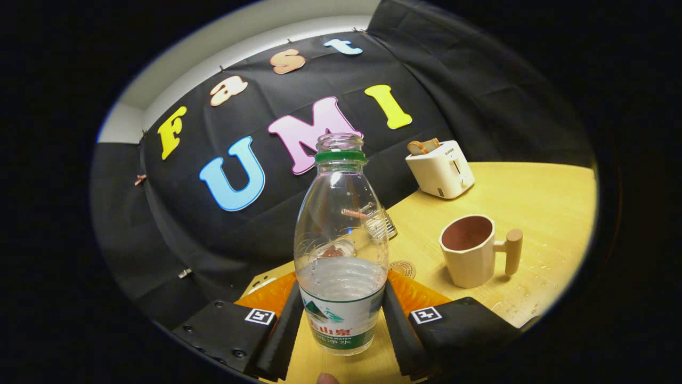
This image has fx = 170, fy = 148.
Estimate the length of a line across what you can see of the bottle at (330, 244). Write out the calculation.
True size ≈ 5.7 cm
Edges: (294, 244), (387, 244)
Size in pixels = 387 − 294 = 93 px
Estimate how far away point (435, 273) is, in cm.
24.8
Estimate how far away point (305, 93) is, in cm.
66.6
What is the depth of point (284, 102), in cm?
65.4
